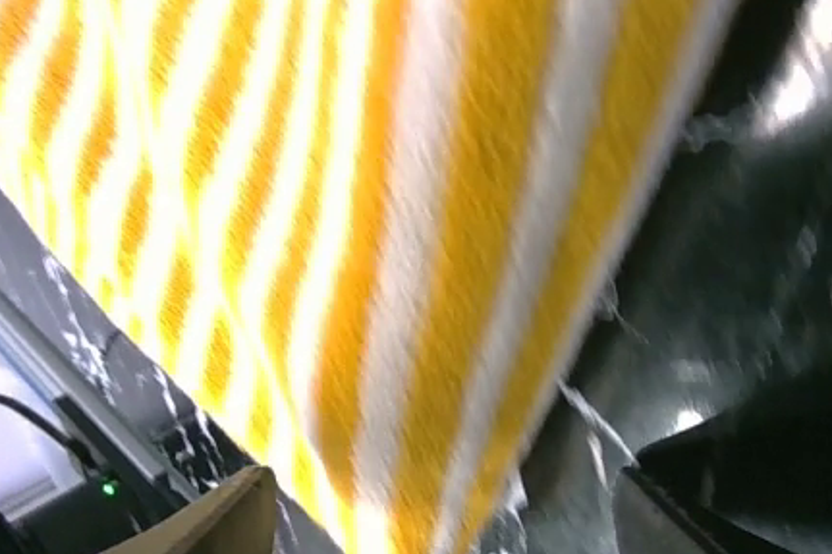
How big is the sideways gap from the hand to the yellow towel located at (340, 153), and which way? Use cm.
1.6 cm to the left.
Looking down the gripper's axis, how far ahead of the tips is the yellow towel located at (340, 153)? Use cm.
2.6 cm.
